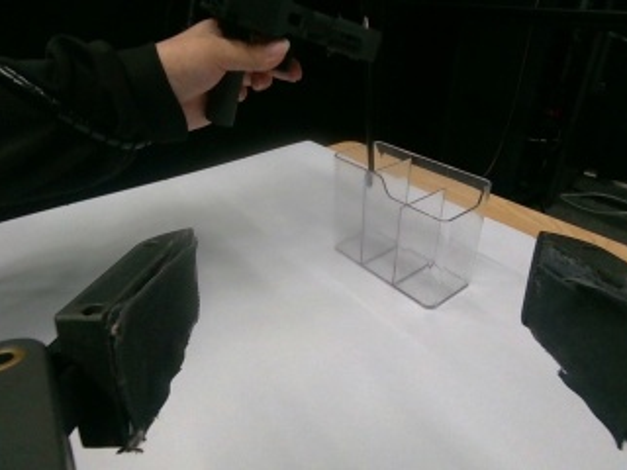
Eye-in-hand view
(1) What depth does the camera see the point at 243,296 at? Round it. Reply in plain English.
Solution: I'd say 15 in.
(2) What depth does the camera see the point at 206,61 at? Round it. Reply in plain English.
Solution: I'd say 12 in.
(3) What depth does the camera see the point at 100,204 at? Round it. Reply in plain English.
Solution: I'd say 21 in.
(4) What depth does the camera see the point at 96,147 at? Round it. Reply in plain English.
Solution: I'd say 12 in.
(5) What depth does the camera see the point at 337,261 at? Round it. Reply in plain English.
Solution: I'd say 16 in.
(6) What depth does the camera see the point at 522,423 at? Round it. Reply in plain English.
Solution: I'd say 10 in.
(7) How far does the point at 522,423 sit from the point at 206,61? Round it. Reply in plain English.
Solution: Looks like 13 in.
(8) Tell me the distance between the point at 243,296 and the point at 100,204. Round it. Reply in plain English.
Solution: approx 11 in
